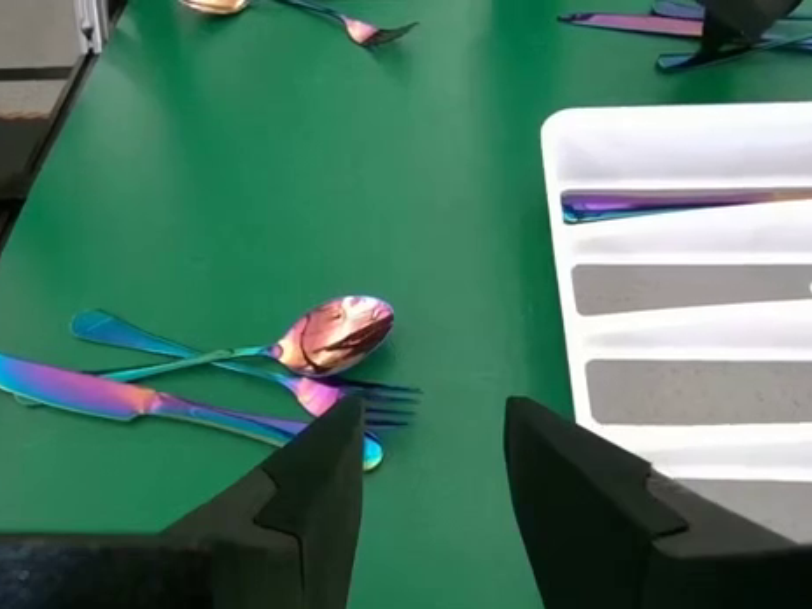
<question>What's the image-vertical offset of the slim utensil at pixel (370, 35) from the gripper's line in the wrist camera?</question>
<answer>0.108 metres up</answer>
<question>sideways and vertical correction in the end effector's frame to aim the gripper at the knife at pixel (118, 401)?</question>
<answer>0.146 metres left; 0.085 metres down</answer>
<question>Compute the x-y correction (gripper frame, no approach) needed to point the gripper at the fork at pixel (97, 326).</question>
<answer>0.170 metres left; 0.059 metres down</answer>
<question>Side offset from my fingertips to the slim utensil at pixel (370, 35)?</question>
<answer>0.022 metres left</answer>
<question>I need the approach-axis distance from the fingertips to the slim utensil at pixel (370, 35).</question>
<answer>approximately 0.394 metres</answer>
